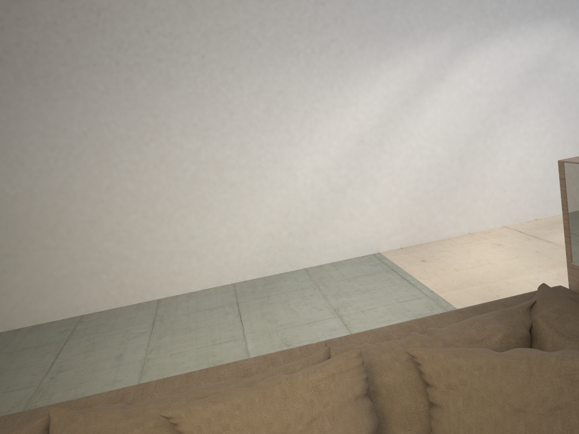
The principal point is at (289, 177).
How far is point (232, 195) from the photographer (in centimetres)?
393

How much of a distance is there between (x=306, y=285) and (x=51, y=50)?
251 centimetres

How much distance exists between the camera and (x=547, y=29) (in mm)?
4240

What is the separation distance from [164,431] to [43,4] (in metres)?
3.37

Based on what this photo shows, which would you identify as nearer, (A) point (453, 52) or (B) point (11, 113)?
(B) point (11, 113)

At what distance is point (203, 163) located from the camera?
386 cm

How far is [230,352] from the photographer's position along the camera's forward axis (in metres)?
2.82

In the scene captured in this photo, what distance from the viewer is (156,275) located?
12.8 feet

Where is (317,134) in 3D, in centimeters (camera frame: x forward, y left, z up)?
(399, -22, 35)

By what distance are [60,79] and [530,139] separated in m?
3.83

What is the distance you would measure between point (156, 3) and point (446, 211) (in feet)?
9.36

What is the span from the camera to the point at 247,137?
3.90 meters

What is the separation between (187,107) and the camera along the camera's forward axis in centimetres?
380

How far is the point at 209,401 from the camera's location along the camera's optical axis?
1.11m

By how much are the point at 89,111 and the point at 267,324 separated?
79.5 inches

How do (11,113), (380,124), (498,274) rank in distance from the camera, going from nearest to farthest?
(498,274) → (11,113) → (380,124)

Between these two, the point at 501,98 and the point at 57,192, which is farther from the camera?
the point at 501,98

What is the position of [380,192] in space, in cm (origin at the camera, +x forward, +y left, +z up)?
(414, -76, -13)

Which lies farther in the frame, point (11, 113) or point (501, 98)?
point (501, 98)

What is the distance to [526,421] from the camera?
99cm

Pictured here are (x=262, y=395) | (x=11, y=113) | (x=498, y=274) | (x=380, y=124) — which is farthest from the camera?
(x=380, y=124)

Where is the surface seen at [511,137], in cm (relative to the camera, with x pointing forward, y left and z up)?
(429, -190, 35)

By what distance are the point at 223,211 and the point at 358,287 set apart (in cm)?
121
